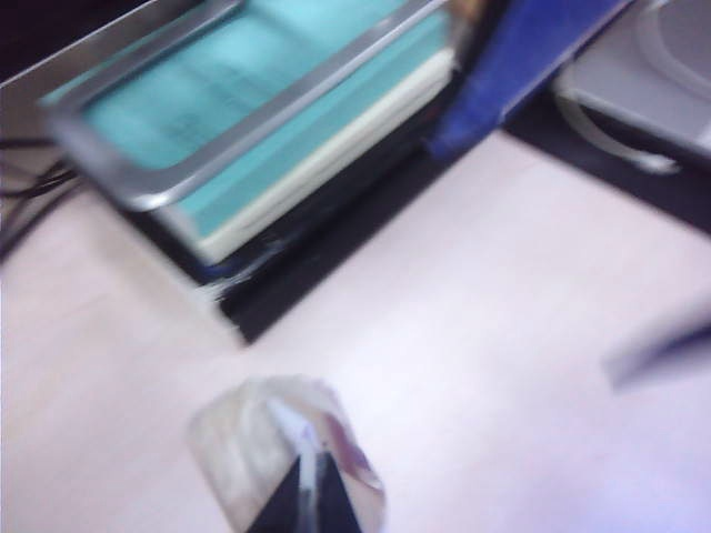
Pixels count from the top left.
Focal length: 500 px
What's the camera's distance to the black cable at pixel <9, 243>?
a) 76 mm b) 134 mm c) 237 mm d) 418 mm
d
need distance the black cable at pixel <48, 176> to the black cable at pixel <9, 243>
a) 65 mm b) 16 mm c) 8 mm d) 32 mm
a
